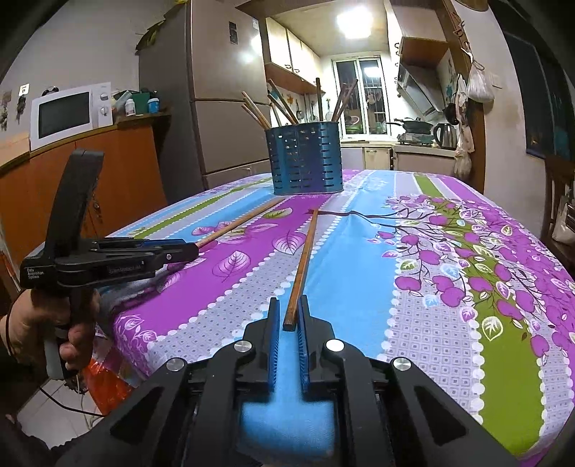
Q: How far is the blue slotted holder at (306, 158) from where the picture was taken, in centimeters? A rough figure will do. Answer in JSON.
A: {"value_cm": 39}
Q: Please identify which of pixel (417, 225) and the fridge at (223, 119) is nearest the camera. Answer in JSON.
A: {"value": "pixel (417, 225)"}
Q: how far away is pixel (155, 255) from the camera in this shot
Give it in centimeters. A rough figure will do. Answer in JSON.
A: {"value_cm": 16}
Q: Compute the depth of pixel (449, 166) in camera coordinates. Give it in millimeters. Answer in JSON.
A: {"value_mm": 1128}
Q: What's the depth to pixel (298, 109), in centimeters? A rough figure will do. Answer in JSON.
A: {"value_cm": 278}
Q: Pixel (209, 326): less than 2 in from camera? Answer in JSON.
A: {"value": false}
